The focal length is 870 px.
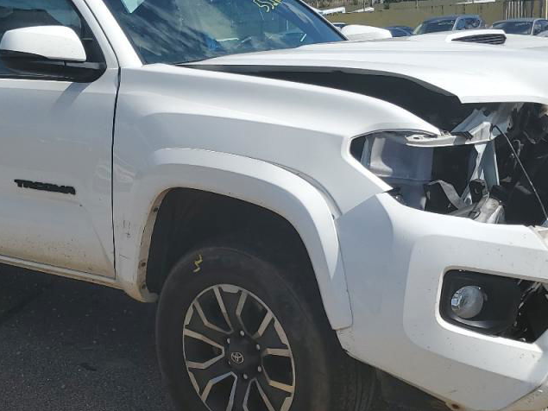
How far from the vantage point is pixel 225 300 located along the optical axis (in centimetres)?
326

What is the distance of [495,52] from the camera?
358 centimetres

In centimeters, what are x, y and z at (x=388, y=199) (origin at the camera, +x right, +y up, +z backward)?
(36, 2, -283)

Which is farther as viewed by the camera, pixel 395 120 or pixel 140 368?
pixel 140 368

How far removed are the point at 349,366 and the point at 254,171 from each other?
29.9 inches

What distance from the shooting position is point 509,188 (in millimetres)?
3409

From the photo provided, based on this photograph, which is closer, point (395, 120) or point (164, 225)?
point (395, 120)

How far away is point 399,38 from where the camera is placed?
4.39 m

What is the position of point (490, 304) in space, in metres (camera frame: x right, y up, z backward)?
(0.69, -0.32, -2.87)

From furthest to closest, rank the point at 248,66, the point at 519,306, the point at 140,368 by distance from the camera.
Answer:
the point at 140,368 > the point at 248,66 > the point at 519,306

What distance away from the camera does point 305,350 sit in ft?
10.0

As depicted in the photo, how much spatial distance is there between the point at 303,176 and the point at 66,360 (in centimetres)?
222

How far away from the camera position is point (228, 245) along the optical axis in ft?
10.8

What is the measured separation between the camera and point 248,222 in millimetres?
3439

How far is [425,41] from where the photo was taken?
4111 mm

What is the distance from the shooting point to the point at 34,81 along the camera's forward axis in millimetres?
3905

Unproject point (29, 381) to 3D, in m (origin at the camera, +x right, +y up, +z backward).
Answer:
(-1.24, -0.89, -4.34)

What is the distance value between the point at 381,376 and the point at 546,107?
1630 mm

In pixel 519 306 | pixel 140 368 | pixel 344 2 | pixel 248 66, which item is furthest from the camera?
pixel 344 2

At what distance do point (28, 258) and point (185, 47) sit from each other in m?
1.24

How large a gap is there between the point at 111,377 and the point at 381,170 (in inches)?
82.5

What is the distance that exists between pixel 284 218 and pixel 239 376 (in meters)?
0.64

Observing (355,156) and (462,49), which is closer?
(355,156)
